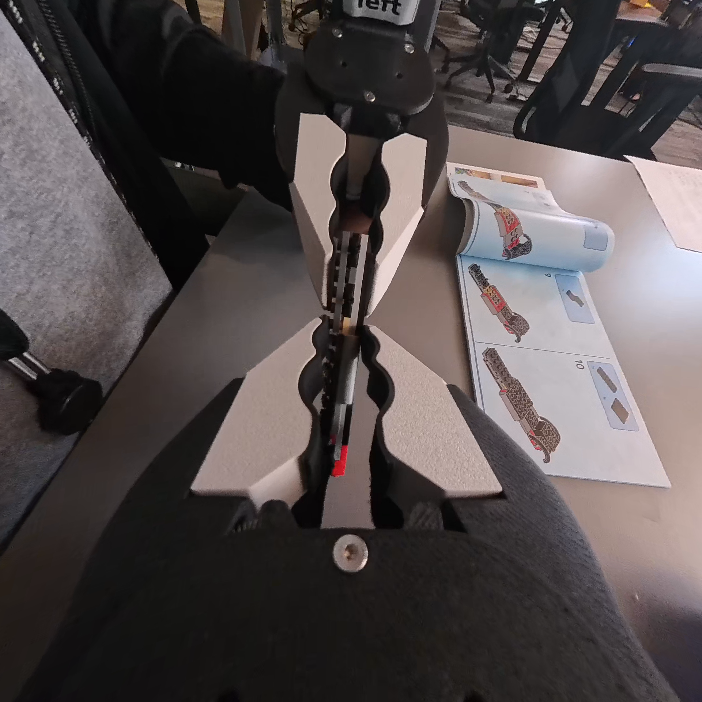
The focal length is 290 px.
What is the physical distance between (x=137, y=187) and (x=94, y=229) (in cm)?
6.9

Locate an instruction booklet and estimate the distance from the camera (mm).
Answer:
[539,342], 245 mm

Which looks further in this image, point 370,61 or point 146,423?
point 146,423

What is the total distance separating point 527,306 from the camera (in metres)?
0.264

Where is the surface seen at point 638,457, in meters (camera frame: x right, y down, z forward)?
(0.198, 0.074, 0.203)

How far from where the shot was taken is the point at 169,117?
254mm

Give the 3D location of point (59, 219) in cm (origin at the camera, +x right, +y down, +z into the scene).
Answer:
(-15.0, -6.7, 15.1)

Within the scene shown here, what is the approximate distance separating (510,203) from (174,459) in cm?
39.8

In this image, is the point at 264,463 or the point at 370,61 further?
the point at 370,61

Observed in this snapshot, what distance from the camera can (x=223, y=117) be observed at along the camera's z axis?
0.245 m

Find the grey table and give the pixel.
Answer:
[235,273]

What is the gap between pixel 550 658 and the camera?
4.1cm

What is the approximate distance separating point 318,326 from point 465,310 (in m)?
0.173

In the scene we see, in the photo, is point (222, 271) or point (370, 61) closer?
point (370, 61)

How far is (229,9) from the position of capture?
4.228 ft

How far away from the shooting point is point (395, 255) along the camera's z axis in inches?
5.92

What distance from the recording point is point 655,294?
0.951 ft

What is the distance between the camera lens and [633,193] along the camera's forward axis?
0.382 metres

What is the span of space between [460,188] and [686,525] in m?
0.348
